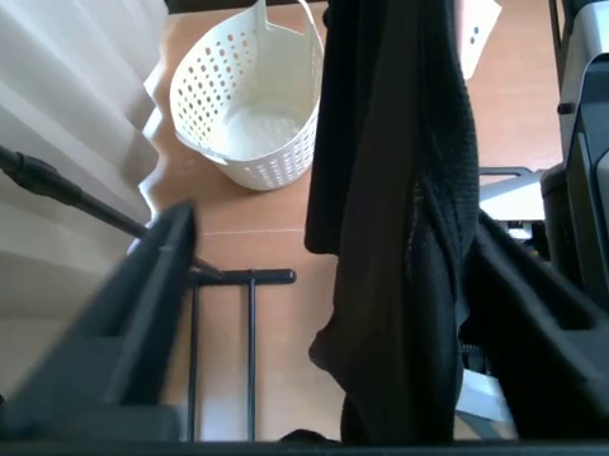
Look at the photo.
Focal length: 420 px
[request] I want to know how far the point at (289, 214) is from the camera. (Unit: centimetres)
[reply] 125.2
[request] Okay, the point at (582, 36) versus the point at (24, 333): which one's closer to the camera?
[reply] point at (582, 36)
[request] Estimate depth: the point at (543, 123). (Unit: centimetres)
[reply] 129.0
[request] What distance is the point at (72, 219) from the camera at? (Unit: centimetres)
[reply] 81.4
[request] what depth is the point at (499, 129) at
(Unit: centimetres)
[reply] 130.2
[request] need distance the point at (582, 36) to the point at (499, 129)
(Unit: centimetres)
[reply] 103.7
